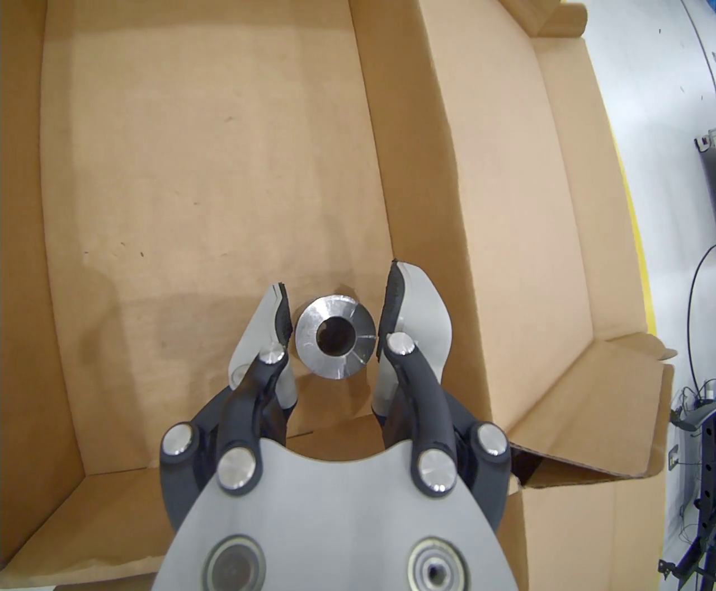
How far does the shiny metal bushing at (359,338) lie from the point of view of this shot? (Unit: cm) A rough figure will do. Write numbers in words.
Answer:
twelve centimetres
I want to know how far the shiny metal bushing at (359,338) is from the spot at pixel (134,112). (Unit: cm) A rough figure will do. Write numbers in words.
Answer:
eighteen centimetres
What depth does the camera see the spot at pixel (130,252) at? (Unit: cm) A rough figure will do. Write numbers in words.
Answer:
fifteen centimetres
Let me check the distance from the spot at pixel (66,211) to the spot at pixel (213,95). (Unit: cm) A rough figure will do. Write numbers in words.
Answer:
eleven centimetres
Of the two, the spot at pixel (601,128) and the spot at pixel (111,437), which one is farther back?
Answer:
the spot at pixel (601,128)
